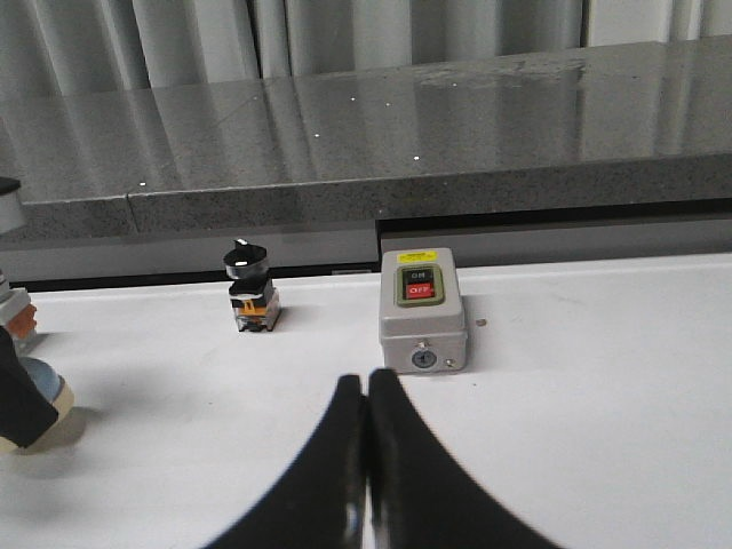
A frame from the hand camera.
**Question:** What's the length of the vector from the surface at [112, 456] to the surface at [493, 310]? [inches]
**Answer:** Somewhere around 11.5 in.

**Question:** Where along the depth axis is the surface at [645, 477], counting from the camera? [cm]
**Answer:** The camera is 29.5 cm from the surface at [645, 477].

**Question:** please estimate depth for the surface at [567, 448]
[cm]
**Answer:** I'd estimate 31.8 cm.

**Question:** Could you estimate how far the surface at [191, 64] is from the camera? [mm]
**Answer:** I'd estimate 1091 mm.

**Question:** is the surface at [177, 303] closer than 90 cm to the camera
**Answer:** yes

